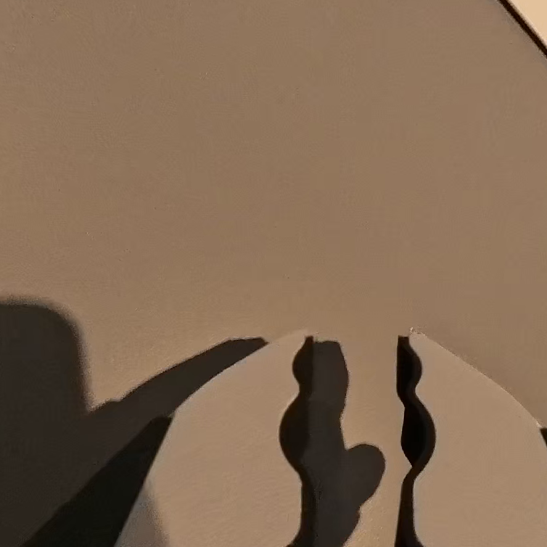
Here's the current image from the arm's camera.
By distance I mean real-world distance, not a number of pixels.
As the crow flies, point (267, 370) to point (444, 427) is 4.1 centimeters.
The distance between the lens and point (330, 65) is 21.5 centimeters.
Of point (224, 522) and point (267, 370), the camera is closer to point (224, 522).
